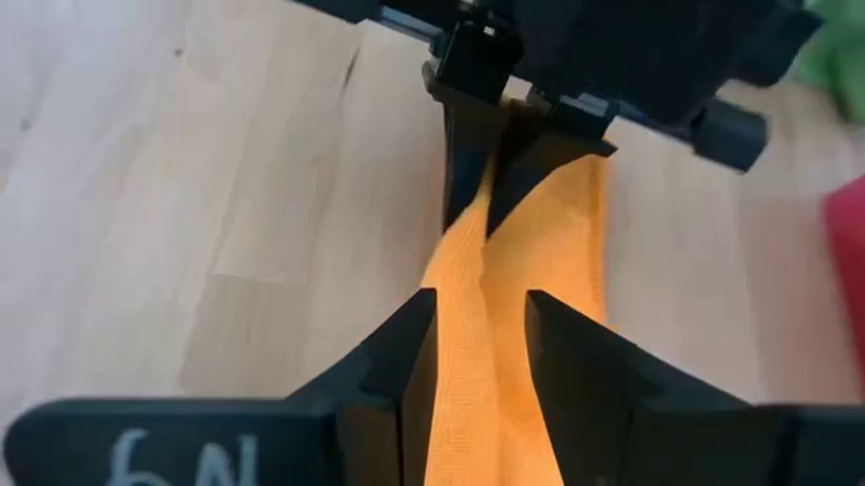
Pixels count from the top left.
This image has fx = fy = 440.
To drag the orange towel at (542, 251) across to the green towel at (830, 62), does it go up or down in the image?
up

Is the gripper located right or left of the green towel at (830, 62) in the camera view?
left

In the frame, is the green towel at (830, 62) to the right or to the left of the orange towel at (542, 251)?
right

